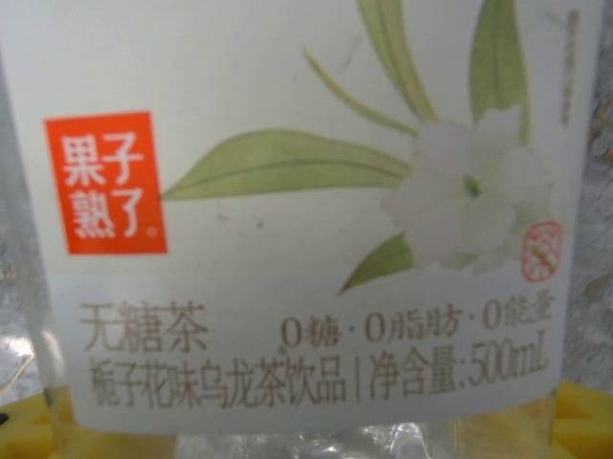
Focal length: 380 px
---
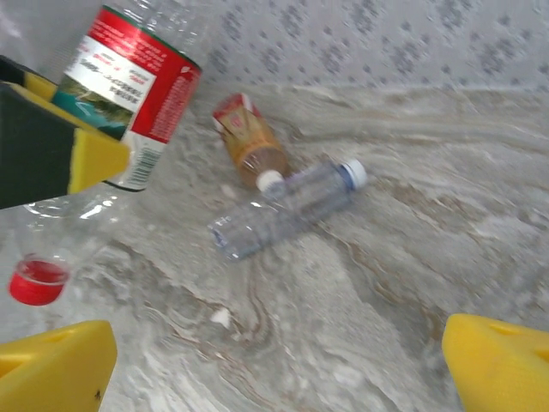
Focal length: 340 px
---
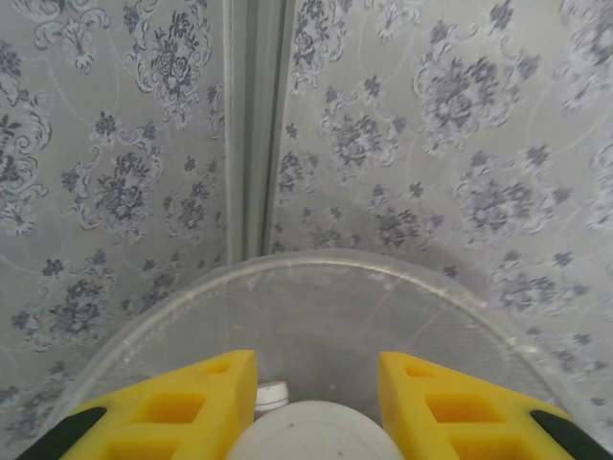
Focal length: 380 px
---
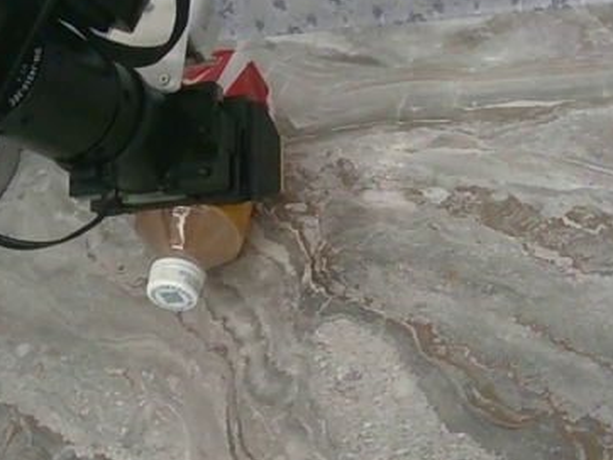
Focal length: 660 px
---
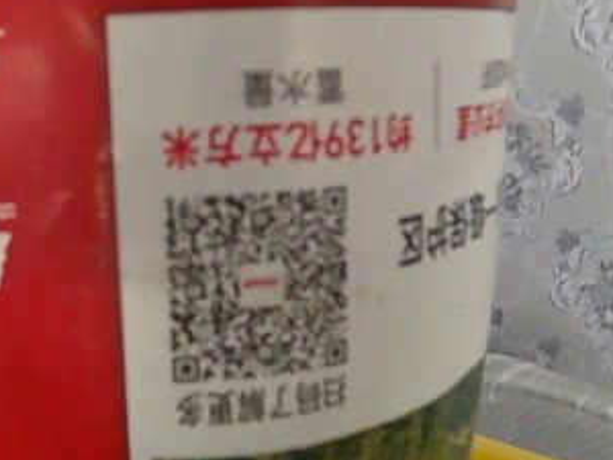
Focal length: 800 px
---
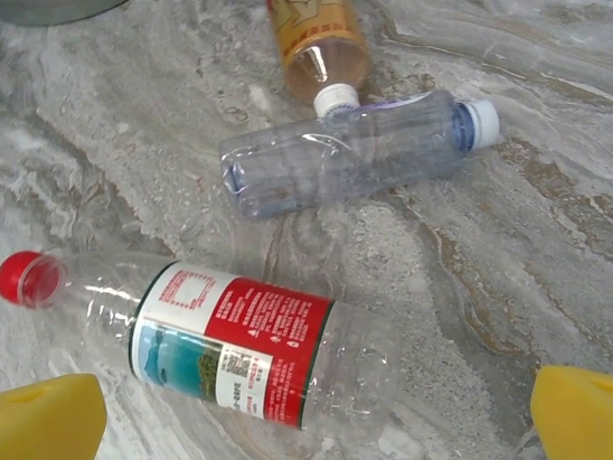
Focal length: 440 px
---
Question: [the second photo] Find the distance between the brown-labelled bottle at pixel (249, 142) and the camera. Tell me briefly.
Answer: I'd say 40.9 centimeters.

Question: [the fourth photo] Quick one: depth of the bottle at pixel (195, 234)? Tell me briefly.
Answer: 39.4 centimeters, roughly.

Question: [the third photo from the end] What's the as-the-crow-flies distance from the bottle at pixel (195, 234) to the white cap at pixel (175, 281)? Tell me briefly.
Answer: Estimated: 3.2 centimeters.

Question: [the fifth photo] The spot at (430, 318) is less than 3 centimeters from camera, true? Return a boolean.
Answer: False

